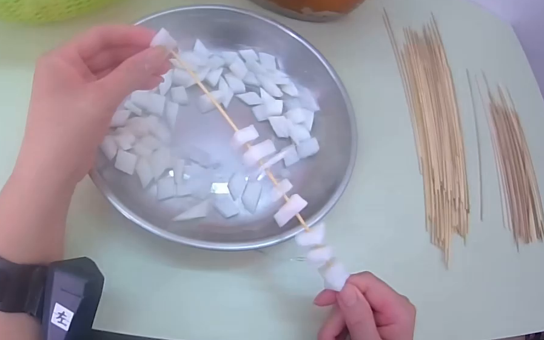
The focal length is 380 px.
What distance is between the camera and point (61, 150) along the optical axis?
197 mm

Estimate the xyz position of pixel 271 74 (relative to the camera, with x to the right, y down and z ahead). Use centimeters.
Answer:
(0.3, -9.9, 38.0)

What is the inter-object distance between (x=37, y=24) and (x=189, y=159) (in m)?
0.219

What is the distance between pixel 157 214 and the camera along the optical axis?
0.969 ft

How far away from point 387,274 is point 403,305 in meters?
0.088

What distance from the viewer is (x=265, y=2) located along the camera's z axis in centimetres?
41.2

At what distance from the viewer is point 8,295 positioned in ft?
0.599

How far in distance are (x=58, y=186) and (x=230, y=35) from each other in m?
0.243

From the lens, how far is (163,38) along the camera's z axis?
244mm

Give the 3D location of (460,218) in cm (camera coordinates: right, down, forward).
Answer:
(22.4, 5.0, 39.4)

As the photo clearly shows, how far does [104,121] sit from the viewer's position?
21.9 centimetres

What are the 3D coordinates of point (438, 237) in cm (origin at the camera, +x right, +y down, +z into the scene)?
(18.5, 6.7, 37.5)

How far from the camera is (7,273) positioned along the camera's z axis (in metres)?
0.183

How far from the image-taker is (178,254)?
290 millimetres

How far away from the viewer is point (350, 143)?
33.3 cm

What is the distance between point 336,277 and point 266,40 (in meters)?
0.248
